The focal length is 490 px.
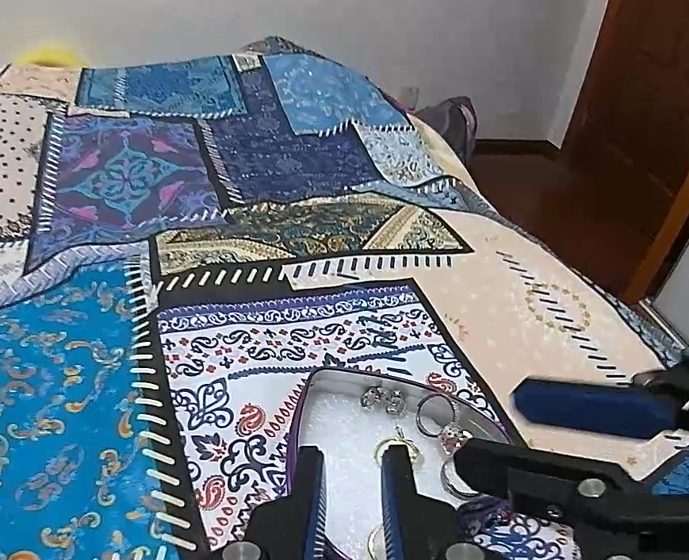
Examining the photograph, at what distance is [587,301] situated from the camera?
353 millimetres

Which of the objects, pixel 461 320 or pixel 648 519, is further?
pixel 461 320

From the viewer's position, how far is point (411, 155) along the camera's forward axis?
0.633 meters

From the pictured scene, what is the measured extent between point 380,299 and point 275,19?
1329 mm

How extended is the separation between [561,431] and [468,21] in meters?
1.751

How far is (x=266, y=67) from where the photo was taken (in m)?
0.726

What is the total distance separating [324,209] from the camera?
43.3cm

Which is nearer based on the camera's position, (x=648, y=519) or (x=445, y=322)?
(x=648, y=519)

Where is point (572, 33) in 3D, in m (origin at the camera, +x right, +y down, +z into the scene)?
(0.993, -1.130, 1.805)

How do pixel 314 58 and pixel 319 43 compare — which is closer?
pixel 314 58

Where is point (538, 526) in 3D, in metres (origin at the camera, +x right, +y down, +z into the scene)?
(0.090, 0.111, 0.191)

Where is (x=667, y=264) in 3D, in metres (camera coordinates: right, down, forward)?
(0.855, -0.066, 1.094)

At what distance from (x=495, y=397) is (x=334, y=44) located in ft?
4.856

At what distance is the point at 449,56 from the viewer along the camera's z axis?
5.501 ft

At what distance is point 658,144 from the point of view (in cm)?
157.5

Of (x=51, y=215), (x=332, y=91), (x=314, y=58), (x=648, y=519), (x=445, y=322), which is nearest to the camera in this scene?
(x=648, y=519)

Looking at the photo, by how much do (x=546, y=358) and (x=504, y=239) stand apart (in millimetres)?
148

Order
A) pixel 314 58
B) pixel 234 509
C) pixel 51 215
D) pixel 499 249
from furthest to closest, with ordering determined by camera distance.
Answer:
pixel 314 58, pixel 51 215, pixel 499 249, pixel 234 509

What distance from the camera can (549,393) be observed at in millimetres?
151

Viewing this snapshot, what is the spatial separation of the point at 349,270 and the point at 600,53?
207.2cm

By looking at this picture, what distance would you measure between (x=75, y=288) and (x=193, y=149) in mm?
284

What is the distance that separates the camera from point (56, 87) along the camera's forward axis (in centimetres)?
58.4

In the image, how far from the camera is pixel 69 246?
15.20 inches
